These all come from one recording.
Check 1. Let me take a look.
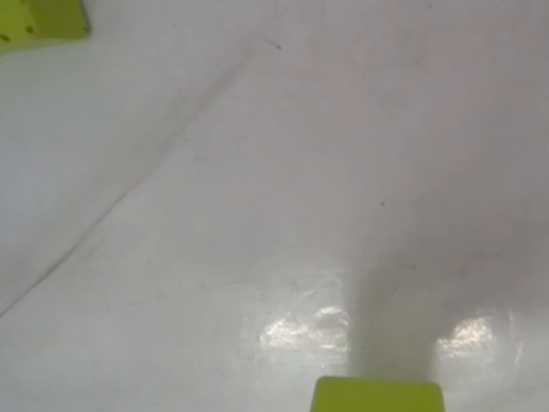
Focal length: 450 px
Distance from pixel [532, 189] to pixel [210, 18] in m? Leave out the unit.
0.079
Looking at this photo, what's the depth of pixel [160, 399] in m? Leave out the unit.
0.148
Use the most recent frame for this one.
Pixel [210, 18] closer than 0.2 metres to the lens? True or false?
True
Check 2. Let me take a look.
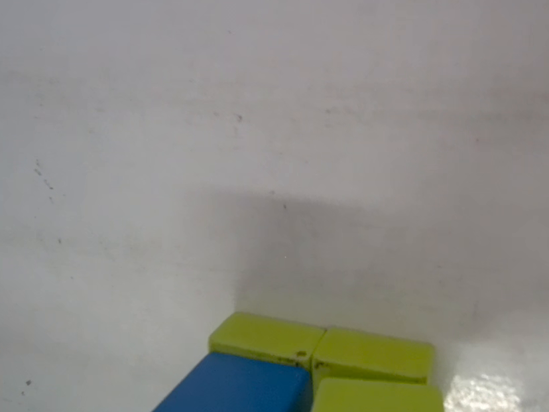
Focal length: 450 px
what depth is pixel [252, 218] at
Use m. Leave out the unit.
0.123
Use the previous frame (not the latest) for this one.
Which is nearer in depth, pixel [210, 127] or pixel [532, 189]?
pixel [532, 189]
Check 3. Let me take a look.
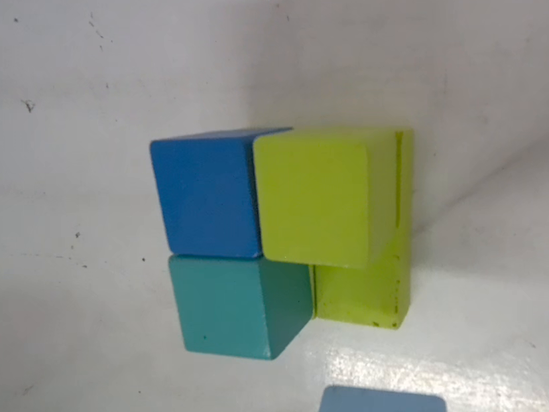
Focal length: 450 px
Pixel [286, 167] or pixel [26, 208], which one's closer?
pixel [286, 167]
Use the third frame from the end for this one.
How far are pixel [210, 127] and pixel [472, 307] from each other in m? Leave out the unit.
0.077
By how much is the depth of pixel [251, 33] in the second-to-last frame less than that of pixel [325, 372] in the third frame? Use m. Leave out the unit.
0.065
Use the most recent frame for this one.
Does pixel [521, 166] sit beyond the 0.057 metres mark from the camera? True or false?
True
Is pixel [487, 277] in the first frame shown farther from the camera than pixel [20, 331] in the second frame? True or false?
False
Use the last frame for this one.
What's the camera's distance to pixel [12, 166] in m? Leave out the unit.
0.230
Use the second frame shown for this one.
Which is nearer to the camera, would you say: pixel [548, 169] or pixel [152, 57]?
pixel [548, 169]
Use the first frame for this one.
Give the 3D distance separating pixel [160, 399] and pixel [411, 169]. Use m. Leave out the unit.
0.105
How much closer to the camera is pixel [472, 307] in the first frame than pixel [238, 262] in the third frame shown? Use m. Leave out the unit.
0.021
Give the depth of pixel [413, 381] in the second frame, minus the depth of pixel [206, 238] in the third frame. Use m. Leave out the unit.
-0.028
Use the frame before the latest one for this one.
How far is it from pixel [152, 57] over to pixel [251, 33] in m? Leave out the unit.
0.028
